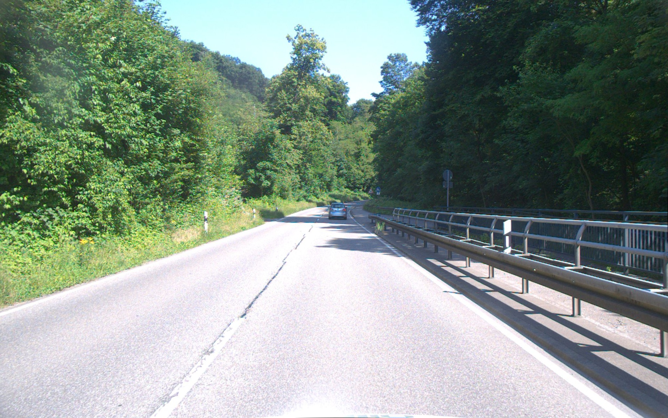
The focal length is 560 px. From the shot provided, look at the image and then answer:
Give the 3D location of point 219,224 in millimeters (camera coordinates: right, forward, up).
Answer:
(-6171, 28825, -912)

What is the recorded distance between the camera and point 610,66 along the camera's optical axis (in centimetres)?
1955

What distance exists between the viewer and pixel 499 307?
323 inches

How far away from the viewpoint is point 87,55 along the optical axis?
14.6 metres

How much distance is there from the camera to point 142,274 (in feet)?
40.8

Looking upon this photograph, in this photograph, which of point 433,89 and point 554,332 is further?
point 433,89

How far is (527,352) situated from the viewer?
19.4 feet

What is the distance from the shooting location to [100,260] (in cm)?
1303

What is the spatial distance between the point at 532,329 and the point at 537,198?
87.4 ft

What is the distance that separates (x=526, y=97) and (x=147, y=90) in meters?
15.4

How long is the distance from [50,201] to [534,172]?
23891 millimetres

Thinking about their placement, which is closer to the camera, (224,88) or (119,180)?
(119,180)

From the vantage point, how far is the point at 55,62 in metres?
13.5

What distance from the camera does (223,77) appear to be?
25.8 metres

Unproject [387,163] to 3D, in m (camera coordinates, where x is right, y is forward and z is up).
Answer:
(6.79, 79.97, 5.70)

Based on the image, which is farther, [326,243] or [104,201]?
[326,243]

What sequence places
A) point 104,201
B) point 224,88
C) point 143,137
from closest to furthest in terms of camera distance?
point 104,201, point 143,137, point 224,88

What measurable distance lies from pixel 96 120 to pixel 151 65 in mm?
4369

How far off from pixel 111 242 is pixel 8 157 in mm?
4250

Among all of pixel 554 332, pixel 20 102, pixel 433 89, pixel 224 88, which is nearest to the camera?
pixel 554 332

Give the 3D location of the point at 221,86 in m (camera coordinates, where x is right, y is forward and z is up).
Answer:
(-4.88, 23.30, 4.68)

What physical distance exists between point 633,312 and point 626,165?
23.1 meters

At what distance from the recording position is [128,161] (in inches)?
755
